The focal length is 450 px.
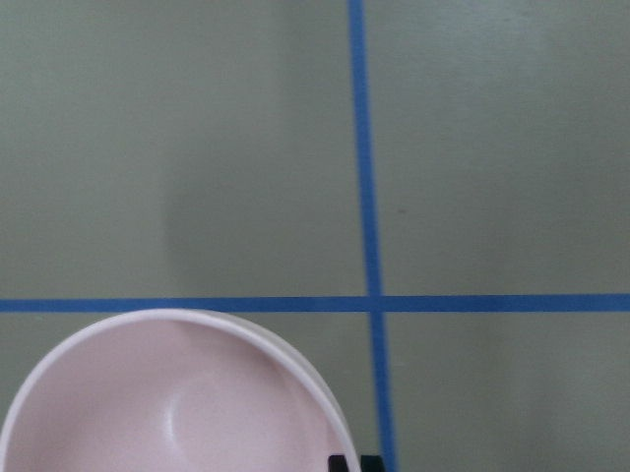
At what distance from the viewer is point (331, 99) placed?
0.300m

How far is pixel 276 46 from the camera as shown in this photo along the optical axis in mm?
310

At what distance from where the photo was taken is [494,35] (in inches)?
10.76

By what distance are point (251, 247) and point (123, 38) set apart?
18.9 cm

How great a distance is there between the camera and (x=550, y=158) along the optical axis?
0.869 ft

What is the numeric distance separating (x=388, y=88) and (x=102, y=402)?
23.6 cm

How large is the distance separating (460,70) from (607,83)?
0.268 feet

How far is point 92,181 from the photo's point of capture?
353 millimetres

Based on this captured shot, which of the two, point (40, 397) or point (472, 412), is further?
point (472, 412)

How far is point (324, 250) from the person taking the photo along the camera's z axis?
0.301 meters

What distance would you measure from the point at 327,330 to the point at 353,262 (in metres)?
0.049

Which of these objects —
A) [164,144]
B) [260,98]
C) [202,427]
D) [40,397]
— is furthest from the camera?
[164,144]

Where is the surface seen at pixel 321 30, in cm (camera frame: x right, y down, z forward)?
(0.4, -13.5, 30.2)

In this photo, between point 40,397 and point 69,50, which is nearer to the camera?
point 40,397

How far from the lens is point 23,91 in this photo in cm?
37.2

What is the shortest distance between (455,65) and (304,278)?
165 millimetres

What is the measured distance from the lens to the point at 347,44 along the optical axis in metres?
0.297

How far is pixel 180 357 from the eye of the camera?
8.00 inches

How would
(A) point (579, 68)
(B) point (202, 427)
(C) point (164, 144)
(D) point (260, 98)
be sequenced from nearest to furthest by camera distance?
1. (B) point (202, 427)
2. (A) point (579, 68)
3. (D) point (260, 98)
4. (C) point (164, 144)

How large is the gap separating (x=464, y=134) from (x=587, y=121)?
67 mm

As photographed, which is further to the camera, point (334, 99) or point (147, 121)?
point (147, 121)

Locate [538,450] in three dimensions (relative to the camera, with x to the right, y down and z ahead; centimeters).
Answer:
(13.1, 12.7, 26.6)

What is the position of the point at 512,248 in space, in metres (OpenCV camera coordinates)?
(0.117, 0.008, 0.270)
